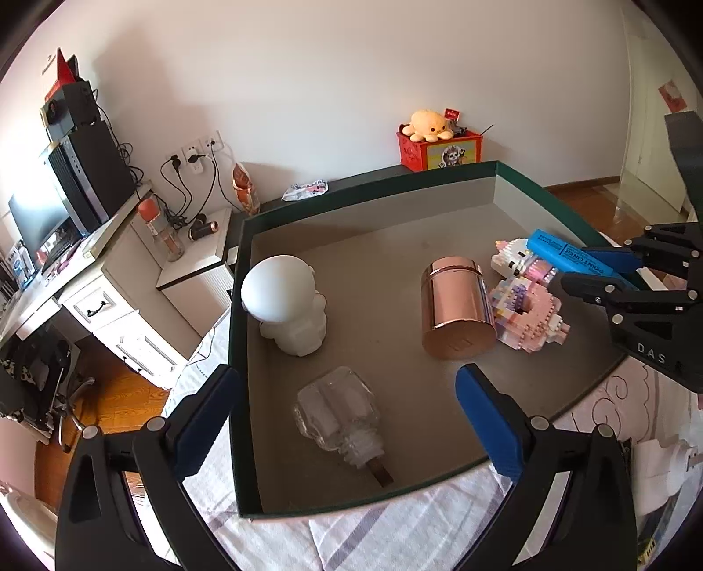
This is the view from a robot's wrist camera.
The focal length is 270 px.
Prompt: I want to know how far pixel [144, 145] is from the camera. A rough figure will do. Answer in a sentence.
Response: Pixel [144, 145] lies at roughly 77 cm from the camera.

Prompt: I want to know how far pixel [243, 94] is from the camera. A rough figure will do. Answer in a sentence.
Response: Pixel [243, 94] lies at roughly 79 cm from the camera.

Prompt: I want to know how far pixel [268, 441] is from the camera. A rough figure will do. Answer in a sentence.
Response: Pixel [268, 441] lies at roughly 13 cm from the camera.

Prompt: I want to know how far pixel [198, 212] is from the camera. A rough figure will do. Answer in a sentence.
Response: Pixel [198, 212] lies at roughly 104 cm from the camera.

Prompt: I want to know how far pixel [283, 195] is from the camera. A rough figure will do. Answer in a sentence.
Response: Pixel [283, 195] lies at roughly 112 cm from the camera.

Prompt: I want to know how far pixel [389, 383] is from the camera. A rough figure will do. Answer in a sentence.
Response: Pixel [389, 383] lies at roughly 16 cm from the camera.

